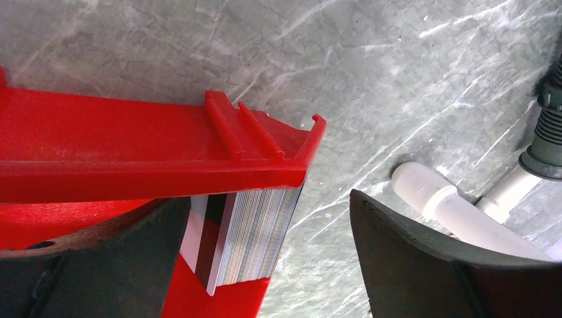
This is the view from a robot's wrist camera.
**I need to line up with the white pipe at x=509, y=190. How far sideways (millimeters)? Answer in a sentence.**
Measured left/right from the fingertips, the white pipe at x=509, y=190 sits 282 mm to the right.

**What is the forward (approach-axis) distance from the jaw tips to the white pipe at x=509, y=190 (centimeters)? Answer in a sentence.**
The approach-axis offset between the TCP and the white pipe at x=509, y=190 is 11.0 cm.

